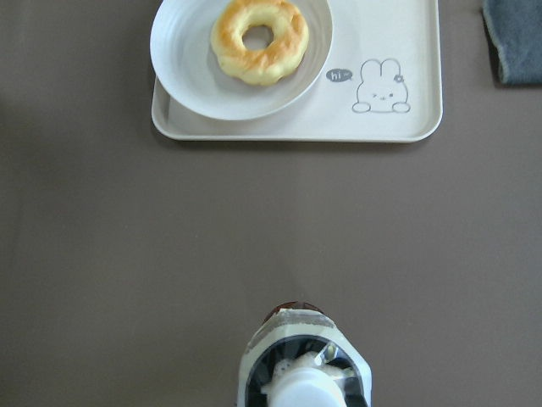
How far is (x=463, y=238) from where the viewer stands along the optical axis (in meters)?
0.378

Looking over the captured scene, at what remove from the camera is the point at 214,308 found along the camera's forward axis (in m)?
0.385

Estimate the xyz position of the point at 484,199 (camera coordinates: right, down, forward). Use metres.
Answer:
(0.209, -0.003, 0.384)

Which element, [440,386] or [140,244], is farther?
[140,244]

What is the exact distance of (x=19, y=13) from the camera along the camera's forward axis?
48.7 cm

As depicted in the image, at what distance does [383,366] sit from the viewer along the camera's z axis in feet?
1.179

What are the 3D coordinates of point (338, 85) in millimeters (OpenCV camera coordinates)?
(72, -127, 424)

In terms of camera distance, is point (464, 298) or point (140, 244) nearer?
point (464, 298)

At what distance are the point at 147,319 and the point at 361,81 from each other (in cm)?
33.1

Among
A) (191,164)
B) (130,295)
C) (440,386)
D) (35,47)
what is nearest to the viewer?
(440,386)

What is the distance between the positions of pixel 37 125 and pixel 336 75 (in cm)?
34.4

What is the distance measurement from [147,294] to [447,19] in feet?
1.427

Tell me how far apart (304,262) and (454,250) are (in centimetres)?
14.4

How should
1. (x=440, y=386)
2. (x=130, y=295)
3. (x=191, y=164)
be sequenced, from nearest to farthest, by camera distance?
(x=440, y=386) → (x=130, y=295) → (x=191, y=164)

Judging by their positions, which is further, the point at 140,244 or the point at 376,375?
the point at 140,244

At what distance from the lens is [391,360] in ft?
1.181

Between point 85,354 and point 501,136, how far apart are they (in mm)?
470

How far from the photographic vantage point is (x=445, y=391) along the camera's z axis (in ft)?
1.149

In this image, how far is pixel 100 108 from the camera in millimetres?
446

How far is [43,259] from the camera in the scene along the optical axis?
1.353ft

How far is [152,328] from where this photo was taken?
38.6 centimetres

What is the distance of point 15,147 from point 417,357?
18.92 inches

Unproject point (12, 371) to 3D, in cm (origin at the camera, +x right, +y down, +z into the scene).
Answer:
(-26.0, 16.9, 38.9)
